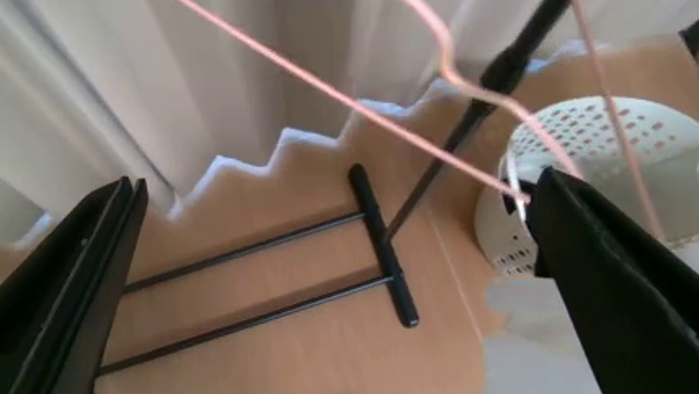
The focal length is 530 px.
Q: I'm checking: the spot at (304, 185) further than 3 meters from the camera? (Y/N)
A: N
Q: what depth is the spot at (325, 97) at
A: ~1.108 meters
Q: Say the depth of the spot at (320, 79).
A: ~1.035 meters
Q: I'm checking: the spot at (180, 210) further than 0.77 meters from the camera? (Y/N)
A: Y
Q: What's the range from the camera to the spot at (351, 370)?
A: ~1.158 meters
Q: Not the pixel distance, the real one: how far is the spot at (180, 210) from the spot at (320, 79)?
A: ~0.474 meters
Q: Estimate the camera's range to the spot at (133, 370).
A: ~1.121 meters
